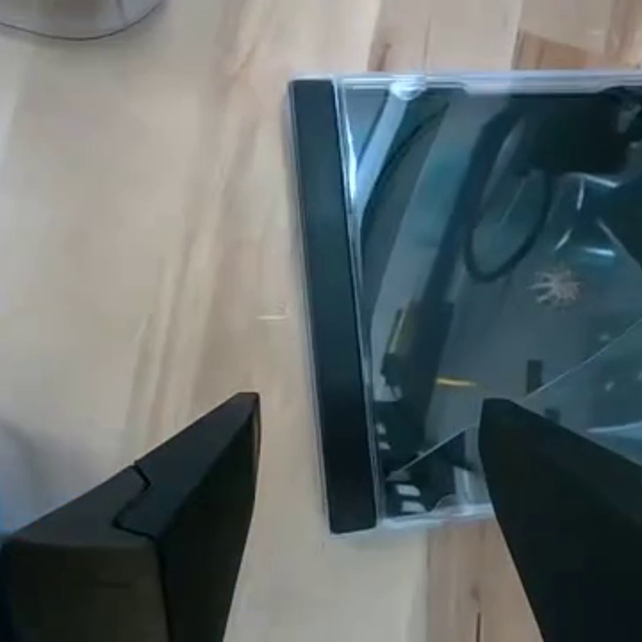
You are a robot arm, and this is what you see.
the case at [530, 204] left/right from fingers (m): right 0.049
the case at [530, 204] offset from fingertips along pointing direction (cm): 7.8
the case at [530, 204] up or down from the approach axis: up
